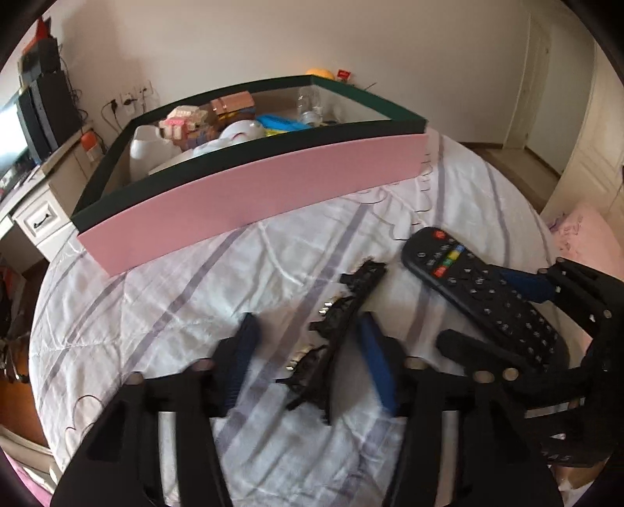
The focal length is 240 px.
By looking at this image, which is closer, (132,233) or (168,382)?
(168,382)

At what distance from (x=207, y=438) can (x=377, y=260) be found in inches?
4.91

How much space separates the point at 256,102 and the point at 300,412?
1.169 ft

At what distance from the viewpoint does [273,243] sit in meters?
0.150

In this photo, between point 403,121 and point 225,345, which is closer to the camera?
point 225,345

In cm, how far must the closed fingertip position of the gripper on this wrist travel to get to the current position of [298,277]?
2.4

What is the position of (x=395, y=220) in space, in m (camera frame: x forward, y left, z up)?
(0.160, -0.063, 0.025)

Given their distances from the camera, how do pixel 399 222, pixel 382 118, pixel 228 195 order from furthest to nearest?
1. pixel 382 118
2. pixel 399 222
3. pixel 228 195

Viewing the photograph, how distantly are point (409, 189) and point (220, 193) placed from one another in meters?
0.148

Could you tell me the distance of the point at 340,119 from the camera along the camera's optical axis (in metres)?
0.273

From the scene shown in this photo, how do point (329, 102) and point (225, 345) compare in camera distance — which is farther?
point (329, 102)

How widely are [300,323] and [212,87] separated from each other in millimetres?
1235

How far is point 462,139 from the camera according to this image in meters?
1.751

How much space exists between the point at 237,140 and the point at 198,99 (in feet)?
0.667

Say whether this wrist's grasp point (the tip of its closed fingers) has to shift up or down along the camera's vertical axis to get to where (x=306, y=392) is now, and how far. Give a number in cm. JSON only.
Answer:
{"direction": "down", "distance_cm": 2.2}

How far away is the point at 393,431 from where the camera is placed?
0.262ft

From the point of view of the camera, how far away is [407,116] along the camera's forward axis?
0.570ft

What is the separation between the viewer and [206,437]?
1.80 inches

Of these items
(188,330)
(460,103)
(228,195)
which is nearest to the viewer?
(188,330)

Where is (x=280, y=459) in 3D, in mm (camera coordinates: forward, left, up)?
(74, 11, -85)

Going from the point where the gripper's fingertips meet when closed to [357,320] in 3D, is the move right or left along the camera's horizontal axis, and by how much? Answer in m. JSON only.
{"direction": "right", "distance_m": 0.026}

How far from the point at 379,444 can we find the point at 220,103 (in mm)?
344

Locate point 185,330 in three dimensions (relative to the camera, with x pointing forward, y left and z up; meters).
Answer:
(0.112, 0.064, -0.040)

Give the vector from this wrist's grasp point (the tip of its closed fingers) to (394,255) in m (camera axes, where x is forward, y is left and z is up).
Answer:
(0.011, -0.054, 0.035)

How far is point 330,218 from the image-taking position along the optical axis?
16.3cm

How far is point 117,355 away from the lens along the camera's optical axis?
0.098 meters

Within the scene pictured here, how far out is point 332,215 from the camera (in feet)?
0.540
